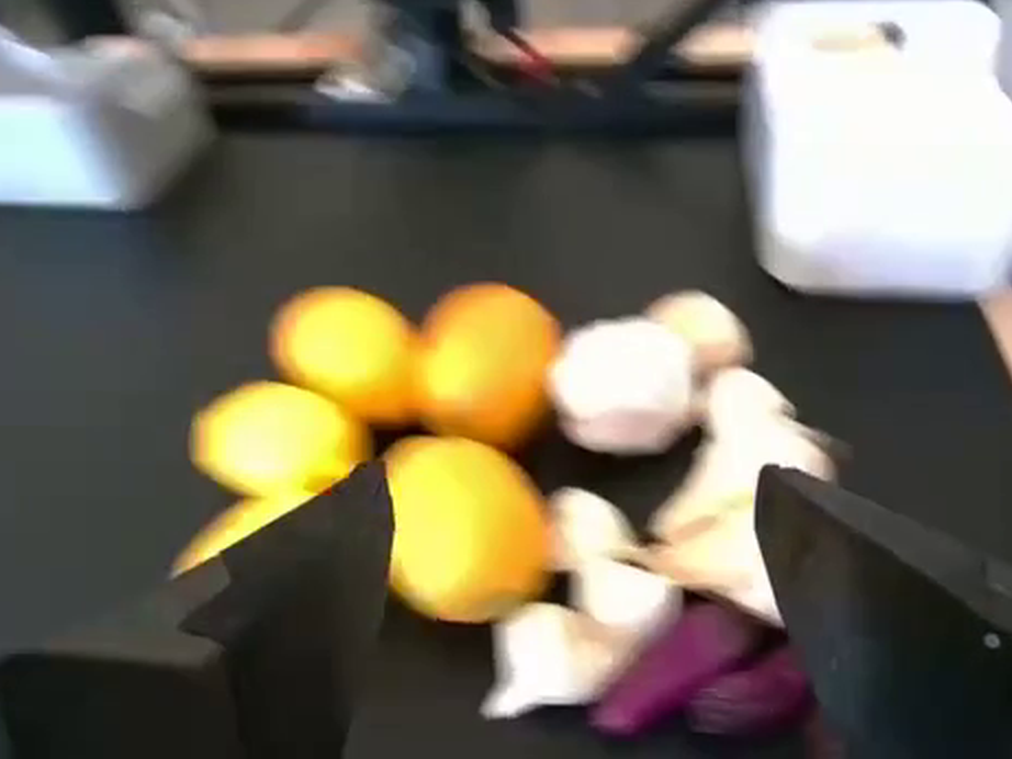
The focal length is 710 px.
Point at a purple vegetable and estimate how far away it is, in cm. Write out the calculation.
Pixel: (714, 637)
Edges: (593, 725), (742, 616)
Size in the image = √((742 − 593)² + (725 − 616)²) = 185 px
Actual size ≈ 5.9 cm
Distance = focal length × actual size / size in the image = 710 × 5.9 / 185 = 22.6 cm
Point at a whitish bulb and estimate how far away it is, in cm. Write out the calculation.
Pixel: (694, 316)
Edges: (668, 294), (740, 365)
Size in the image = √((740 − 668)² + (365 − 294)²) = 101 px
Actual size ≈ 4.6 cm
Distance = focal length × actual size / size in the image = 710 × 4.6 / 101 = 32.3 cm
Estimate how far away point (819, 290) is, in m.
0.38
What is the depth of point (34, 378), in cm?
37.9
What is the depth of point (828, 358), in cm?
34.1
